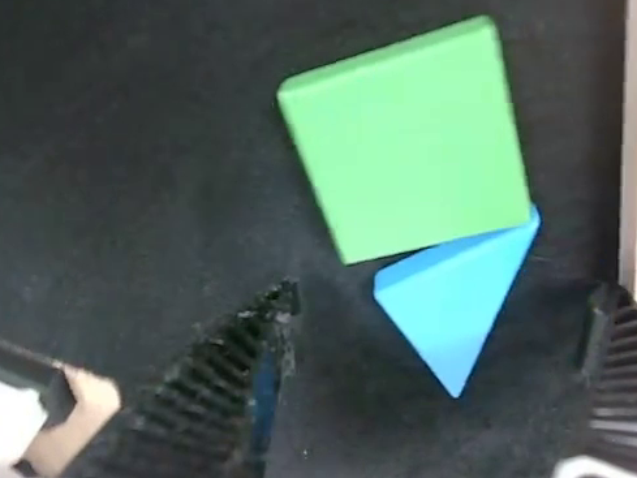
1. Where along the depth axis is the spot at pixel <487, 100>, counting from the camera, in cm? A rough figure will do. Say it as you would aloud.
nine centimetres
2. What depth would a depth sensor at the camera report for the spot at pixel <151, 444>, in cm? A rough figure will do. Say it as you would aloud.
nine centimetres
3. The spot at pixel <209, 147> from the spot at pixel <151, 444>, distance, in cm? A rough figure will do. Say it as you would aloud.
five centimetres
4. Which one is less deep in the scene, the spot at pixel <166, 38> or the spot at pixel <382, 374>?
the spot at pixel <166, 38>
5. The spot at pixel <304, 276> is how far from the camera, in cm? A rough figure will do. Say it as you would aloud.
thirteen centimetres
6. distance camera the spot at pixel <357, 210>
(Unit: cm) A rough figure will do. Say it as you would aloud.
eleven centimetres
